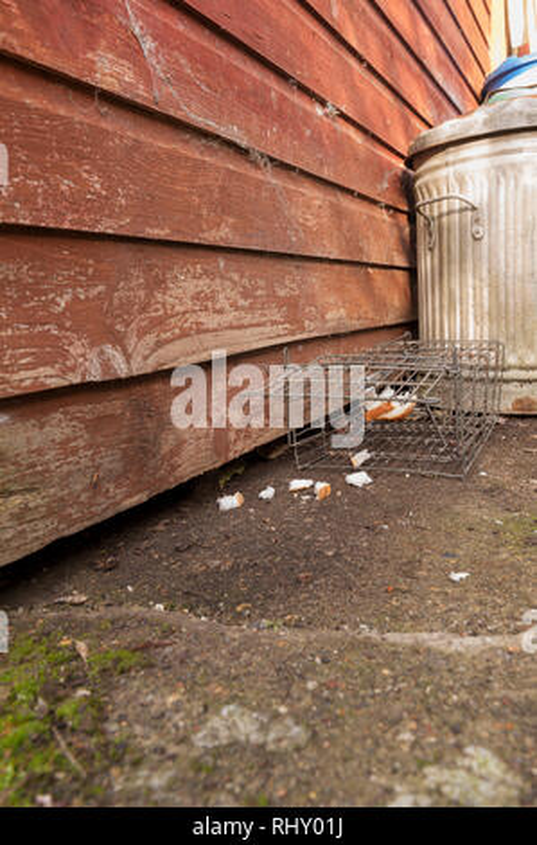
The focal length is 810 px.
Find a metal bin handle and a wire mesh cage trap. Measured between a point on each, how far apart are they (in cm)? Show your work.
Metal bin handle: at (431, 220), depth ≈ 175.8 cm
Wire mesh cage trap: at (397, 407), depth ≈ 159.9 cm
Offset across the image ≈ 42.2 cm
Depth offset = 175.8 − 159.9 = 15.9 cm
Distance = √(offset across the image² + depth offset²) = √(42.2² + 15.9²) = 45.1 cm
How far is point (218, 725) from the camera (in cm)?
79.0
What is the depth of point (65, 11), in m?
0.983
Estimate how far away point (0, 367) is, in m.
0.934
